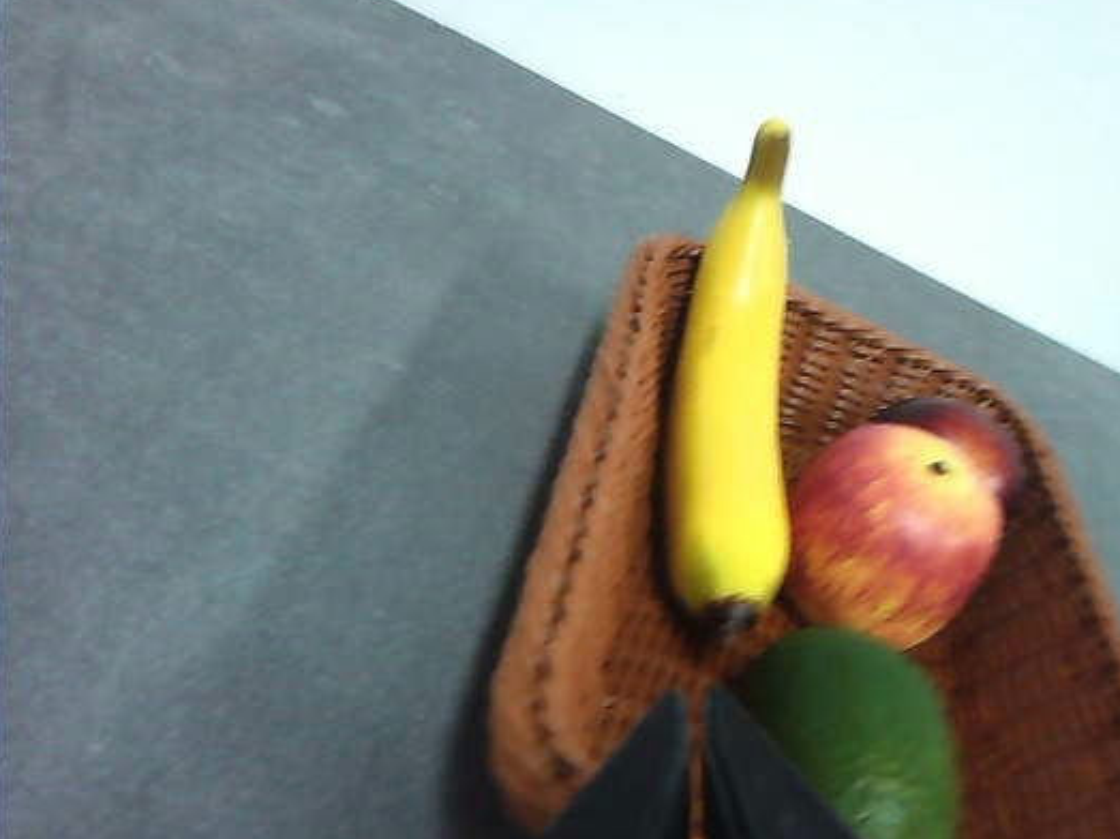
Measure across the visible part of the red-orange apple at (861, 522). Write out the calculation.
True span ≈ 6.5 cm
Endpoints: (790, 501), (987, 560)
Span in pixels = √((987 − 790)² + (560 − 501)²) = 206 px
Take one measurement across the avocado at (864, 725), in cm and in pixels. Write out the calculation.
True span ≈ 6.3 cm
Endpoints: (788, 636), (956, 833)
Span in pixels = √((956 − 788)² + (833 − 636)²) = 259 px
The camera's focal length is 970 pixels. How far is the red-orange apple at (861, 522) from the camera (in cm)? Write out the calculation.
Depth = focal length × true span ÷ span in pixels = 970 × 6.5 ÷ 206 = 30.6 cm
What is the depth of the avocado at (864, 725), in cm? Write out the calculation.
Depth = focal length × true span ÷ span in pixels = 970 × 6.3 ÷ 259 = 23.6 cm
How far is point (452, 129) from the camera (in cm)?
54.1
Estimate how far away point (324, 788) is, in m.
0.23
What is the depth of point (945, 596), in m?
0.31
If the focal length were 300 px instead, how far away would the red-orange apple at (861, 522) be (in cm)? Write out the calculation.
Depth = focal length × true span ÷ span in pixels = 300 × 6.5 ÷ 206 = 9.5 cm
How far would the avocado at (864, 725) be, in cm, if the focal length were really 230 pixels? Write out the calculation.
Depth = focal length × true span ÷ span in pixels = 230 × 6.3 ÷ 259 = 5.6 cm
